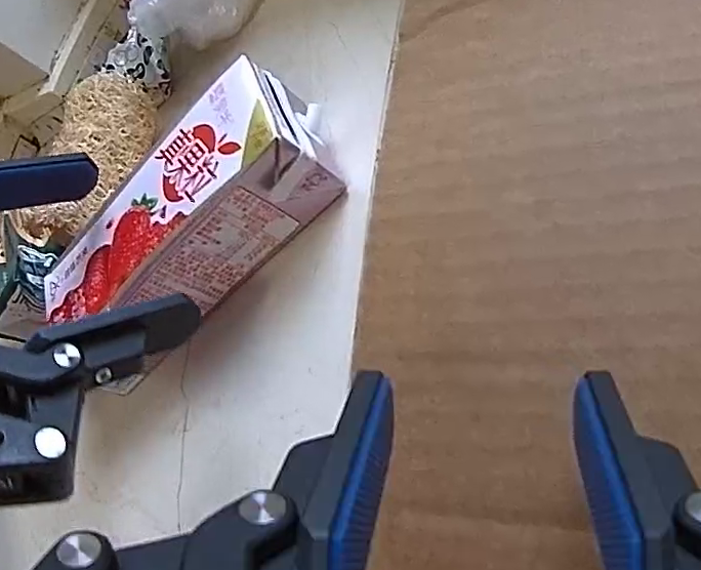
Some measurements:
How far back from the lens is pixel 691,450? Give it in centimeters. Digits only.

11.8

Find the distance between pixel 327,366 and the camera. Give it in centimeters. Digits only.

19.4

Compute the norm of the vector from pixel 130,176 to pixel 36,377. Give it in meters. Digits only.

0.109

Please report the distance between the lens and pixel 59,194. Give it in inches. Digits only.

8.5

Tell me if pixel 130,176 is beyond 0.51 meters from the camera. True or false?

False

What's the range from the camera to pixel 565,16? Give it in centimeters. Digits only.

16.7

